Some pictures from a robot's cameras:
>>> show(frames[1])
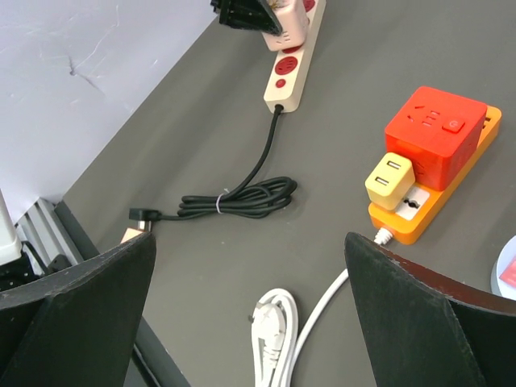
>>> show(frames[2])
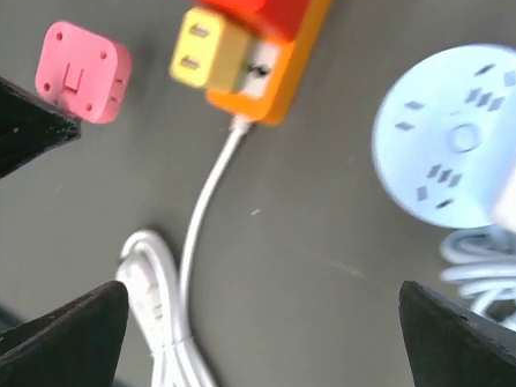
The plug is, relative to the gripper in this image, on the left.
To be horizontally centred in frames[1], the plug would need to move left.
